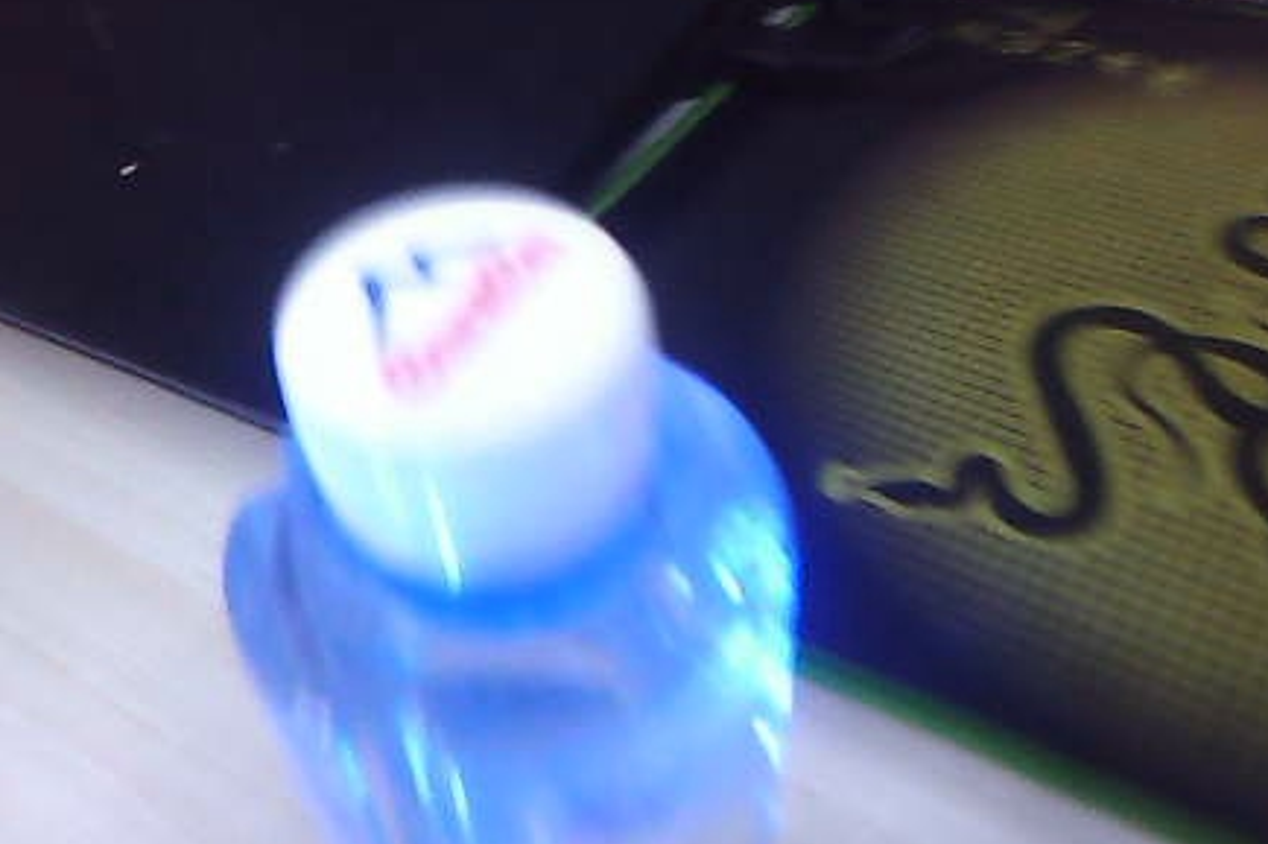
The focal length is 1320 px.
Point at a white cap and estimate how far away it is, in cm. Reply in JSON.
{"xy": [468, 357], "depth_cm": 10.5}
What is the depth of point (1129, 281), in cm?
27.9
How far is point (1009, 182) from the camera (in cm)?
30.4
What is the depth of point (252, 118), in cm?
29.5
